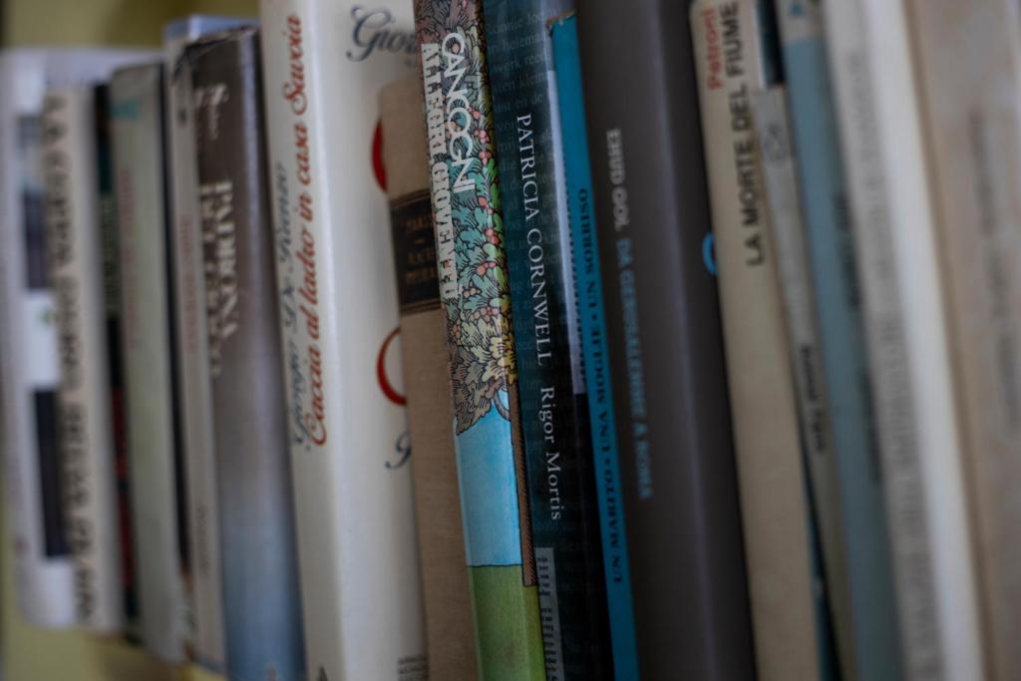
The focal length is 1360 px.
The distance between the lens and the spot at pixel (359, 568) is 15.3 inches.
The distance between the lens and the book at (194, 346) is 17.5 inches.
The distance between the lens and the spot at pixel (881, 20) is 12.4 inches.
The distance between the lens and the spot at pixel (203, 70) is 16.7 inches.
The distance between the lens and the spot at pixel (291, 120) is 15.5 inches.
